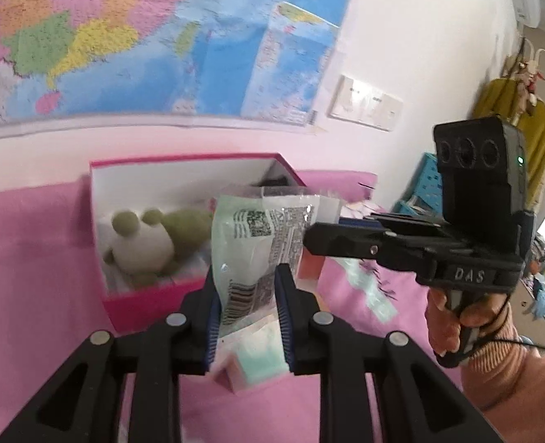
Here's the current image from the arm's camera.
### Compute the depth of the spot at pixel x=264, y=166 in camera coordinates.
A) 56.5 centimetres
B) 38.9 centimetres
B

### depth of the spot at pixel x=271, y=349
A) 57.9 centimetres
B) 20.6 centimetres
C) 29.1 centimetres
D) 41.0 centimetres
B

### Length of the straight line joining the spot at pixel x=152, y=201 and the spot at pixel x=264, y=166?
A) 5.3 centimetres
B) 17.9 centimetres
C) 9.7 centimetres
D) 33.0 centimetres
B

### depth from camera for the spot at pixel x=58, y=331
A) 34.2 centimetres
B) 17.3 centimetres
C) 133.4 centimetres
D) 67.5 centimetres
B

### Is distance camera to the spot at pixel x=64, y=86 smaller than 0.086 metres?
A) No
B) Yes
A

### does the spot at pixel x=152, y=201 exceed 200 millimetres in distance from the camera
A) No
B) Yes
B

